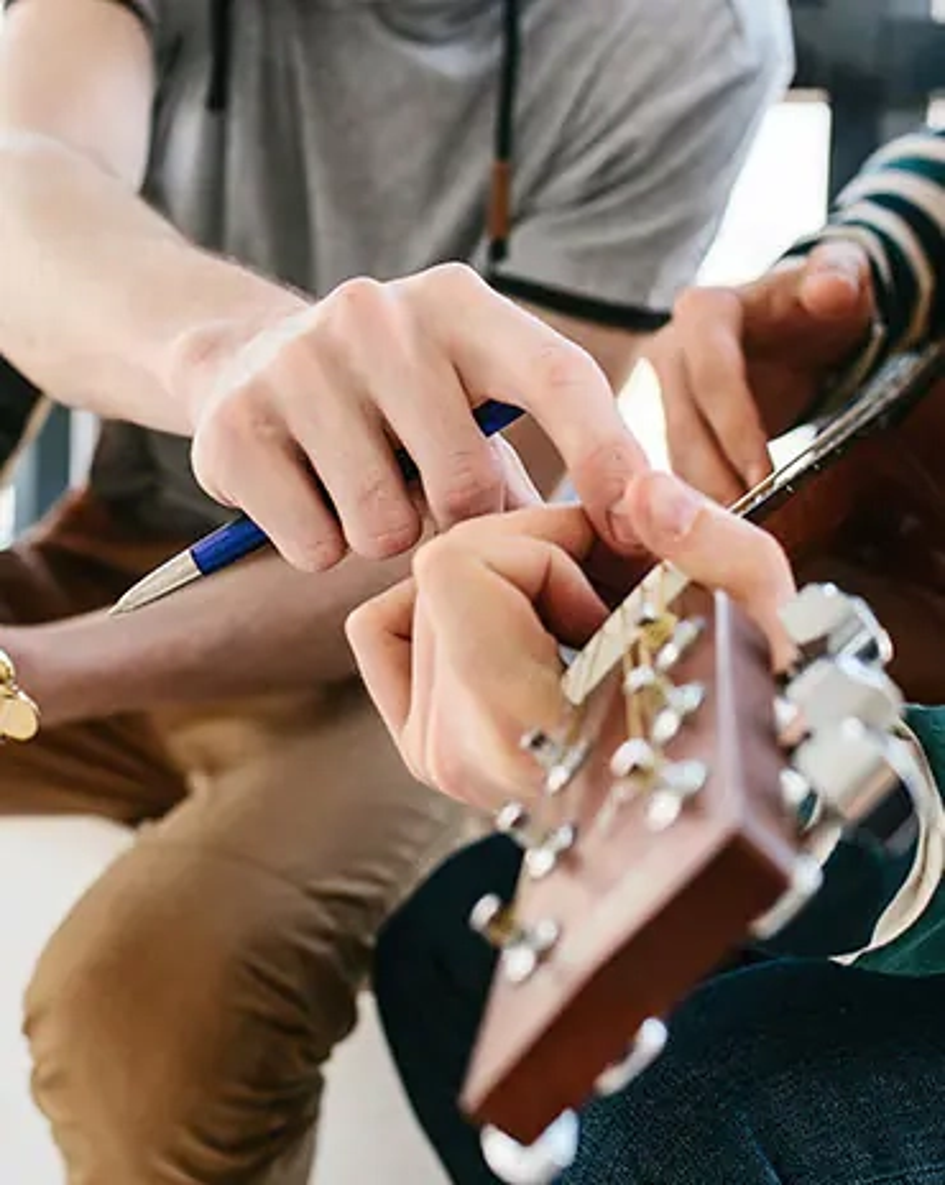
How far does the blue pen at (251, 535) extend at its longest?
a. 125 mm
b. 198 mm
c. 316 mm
a. 125 mm

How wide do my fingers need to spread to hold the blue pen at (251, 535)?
10 mm

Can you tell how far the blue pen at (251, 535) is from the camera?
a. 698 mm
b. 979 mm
a. 698 mm

